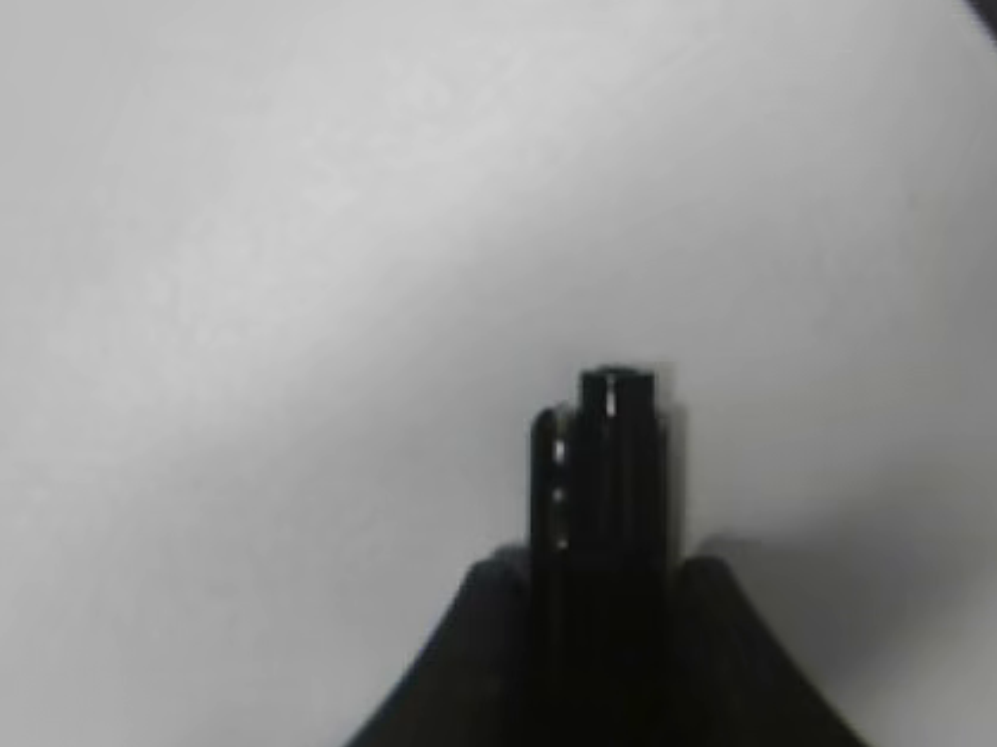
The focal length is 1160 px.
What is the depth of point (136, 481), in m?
0.12
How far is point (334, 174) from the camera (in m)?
0.11
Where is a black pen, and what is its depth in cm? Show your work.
Pixel: (600, 450)
Edge pixels: (538, 698), (657, 698)
Size in pixels = 657 - 538 = 119 px
Actual size ≈ 1.1 cm
Depth = focal length · actual size / size in pixels = 1160 · 1.1 / 119 = 10.7 cm
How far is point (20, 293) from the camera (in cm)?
11.2
